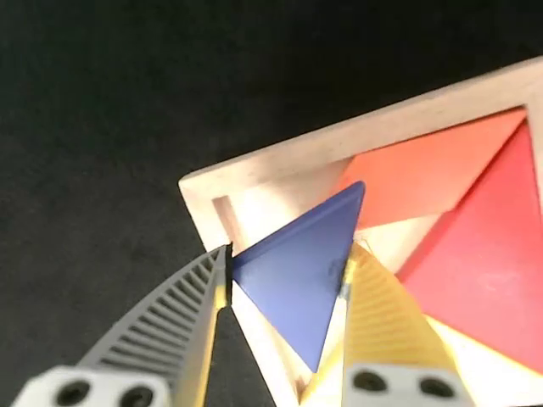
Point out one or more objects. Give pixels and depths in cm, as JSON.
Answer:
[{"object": "red triangle", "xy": [484, 253], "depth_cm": 12.4}, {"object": "square wooden tray", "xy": [339, 141], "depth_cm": 12.1}, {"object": "dark blue triangle", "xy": [298, 271], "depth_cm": 11.4}]

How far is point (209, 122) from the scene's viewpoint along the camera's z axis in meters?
0.135

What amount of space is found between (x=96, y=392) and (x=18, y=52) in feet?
0.416

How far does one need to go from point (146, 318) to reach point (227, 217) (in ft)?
0.190

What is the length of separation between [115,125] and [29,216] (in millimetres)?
63

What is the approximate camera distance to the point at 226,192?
0.136 meters

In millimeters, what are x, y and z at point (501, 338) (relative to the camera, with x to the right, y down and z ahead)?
(83, 49, 134)

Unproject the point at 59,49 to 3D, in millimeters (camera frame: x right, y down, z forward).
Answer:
(-71, -52, 136)

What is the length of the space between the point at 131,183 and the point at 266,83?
0.066 metres

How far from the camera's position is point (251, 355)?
17.0 centimetres

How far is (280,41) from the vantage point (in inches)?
4.75

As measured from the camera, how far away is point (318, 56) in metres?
0.120

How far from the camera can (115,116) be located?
141 mm

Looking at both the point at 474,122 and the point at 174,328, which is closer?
the point at 174,328

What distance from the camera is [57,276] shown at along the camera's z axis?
176mm

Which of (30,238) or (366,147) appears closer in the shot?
(366,147)

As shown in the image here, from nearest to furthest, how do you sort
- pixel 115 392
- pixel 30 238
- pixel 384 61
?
pixel 115 392, pixel 384 61, pixel 30 238

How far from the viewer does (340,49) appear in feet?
0.387
